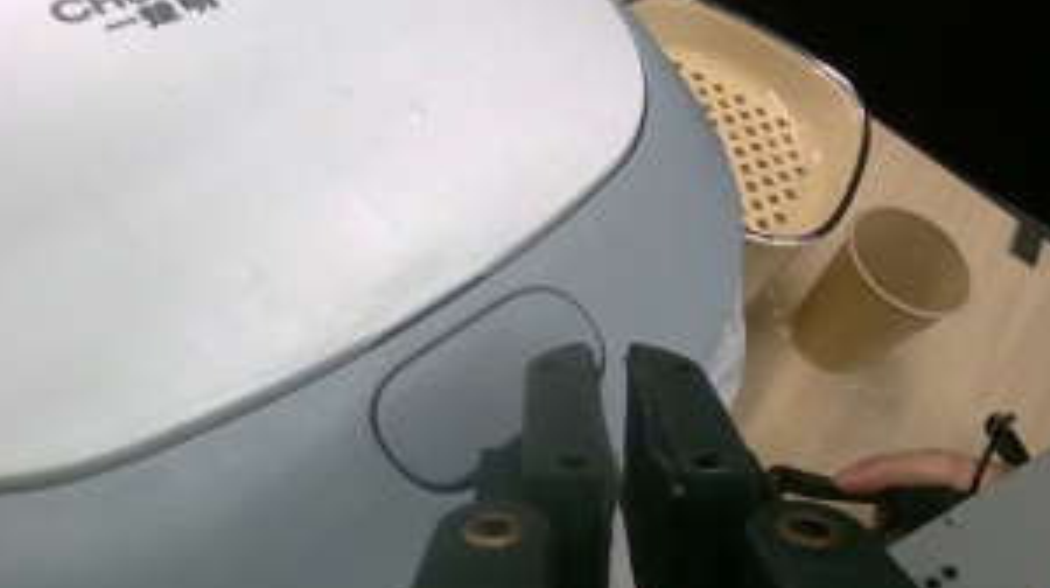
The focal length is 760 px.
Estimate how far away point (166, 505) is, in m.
0.101
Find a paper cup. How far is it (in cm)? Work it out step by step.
Pixel: (876, 299)
Opposite edges: (812, 360), (940, 231)
Apparent size = sqrt((940 - 812)^2 + (360 - 231)^2) = 182 px
Real size ≈ 9.9 cm
Depth = focal length * real size / apparent size = 760 * 9.9 / 182 = 41.3 cm
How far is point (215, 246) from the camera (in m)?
0.118
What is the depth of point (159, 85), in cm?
12.8
